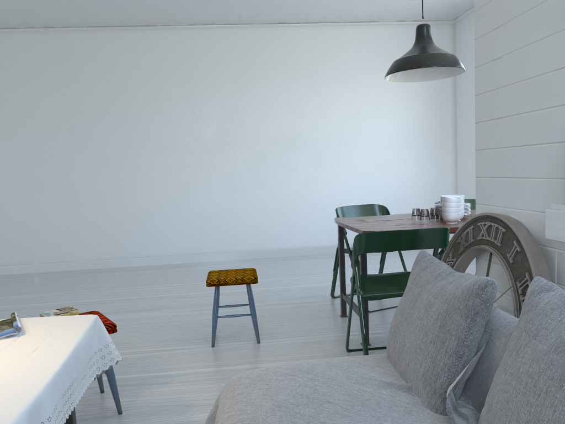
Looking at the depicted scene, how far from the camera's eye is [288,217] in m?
7.94

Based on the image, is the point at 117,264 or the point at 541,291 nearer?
the point at 541,291

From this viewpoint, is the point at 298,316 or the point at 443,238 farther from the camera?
the point at 298,316

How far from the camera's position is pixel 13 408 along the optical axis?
149cm

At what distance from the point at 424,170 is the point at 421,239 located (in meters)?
5.27

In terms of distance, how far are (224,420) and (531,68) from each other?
78.7 inches

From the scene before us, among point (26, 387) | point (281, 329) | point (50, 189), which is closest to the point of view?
point (26, 387)

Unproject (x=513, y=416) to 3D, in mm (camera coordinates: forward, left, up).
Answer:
(1360, -642, -544)

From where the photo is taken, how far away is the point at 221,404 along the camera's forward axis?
6.98 feet

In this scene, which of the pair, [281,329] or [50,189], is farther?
[50,189]

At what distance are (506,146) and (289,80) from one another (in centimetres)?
573

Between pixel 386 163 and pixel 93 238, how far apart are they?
15.9 feet

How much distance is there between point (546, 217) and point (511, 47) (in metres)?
0.92

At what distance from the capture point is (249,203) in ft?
25.8

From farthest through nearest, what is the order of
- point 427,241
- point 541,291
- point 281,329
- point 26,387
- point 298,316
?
point 298,316, point 281,329, point 427,241, point 26,387, point 541,291

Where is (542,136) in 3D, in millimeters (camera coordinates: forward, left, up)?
(2119, -1127, 367)

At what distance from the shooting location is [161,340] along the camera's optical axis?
13.7ft

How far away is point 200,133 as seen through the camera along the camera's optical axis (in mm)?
7670

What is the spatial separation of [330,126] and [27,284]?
5031mm

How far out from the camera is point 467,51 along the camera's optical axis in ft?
24.8

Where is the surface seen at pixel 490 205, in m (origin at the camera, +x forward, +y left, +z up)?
(2.59, -1.10, 0.08)

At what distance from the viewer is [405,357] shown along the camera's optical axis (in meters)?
1.94

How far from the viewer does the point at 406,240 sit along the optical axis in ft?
10.2
